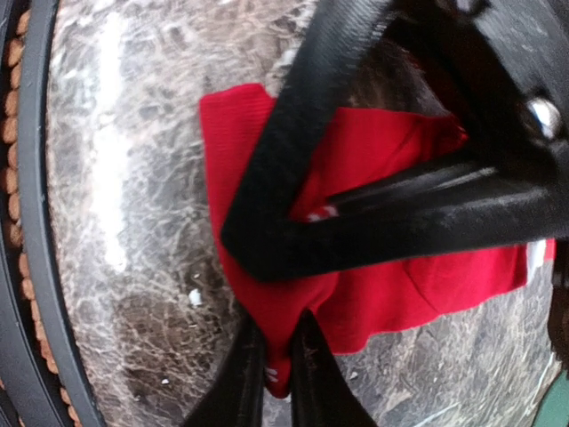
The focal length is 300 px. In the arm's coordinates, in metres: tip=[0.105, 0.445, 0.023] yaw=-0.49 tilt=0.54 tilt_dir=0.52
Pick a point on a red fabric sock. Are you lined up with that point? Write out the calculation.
Red fabric sock: pixel (366, 146)
Going straight down, the gripper lands at: (279, 322)
Gap right in the image: about 0.027 m
Gap up in the image: about 0.049 m
Image right, in the arm's axes = (cos(yaw), sin(yaw)) = (cos(-0.49), sin(-0.49)) = (0.882, -0.471)
Image up, in the arm's axes = (-sin(yaw), cos(yaw)) = (0.471, 0.882)
Move = gap right * image right + gap up * image up = 0.027 * (0.882, -0.471) + 0.049 * (0.471, 0.882) = (0.047, 0.031) m
Target = tip + move = (0.105, 0.445) + (0.047, 0.031) = (0.152, 0.476) m
Distance to move = sqrt(0.047^2 + 0.031^2) = 0.056 m
Lined up (within 0.02 m)? 0.056 >= 0.02, so no
